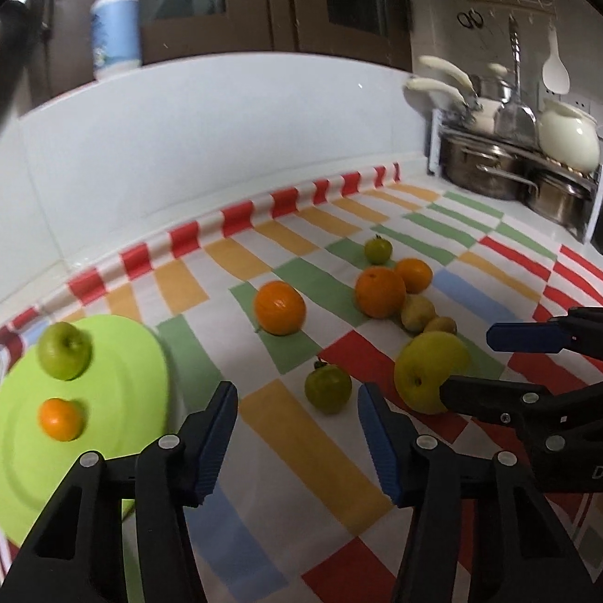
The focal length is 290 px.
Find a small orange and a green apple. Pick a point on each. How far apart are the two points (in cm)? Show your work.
Small orange: pixel (379, 287), depth ≈ 20.9 cm
Green apple: pixel (433, 356), depth ≈ 14.0 cm
Gap in the image plane ≈ 4.5 cm
Depth gap = 20.9 − 14.0 = 6.9 cm
Total distance = √(gap in the image plane² + depth gap²) = √(4.5² + 6.9²) = 8.2 cm
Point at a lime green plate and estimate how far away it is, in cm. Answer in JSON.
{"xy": [121, 392], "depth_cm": 17.6}
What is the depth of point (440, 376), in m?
0.134
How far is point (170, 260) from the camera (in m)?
0.325
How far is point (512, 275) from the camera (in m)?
0.259
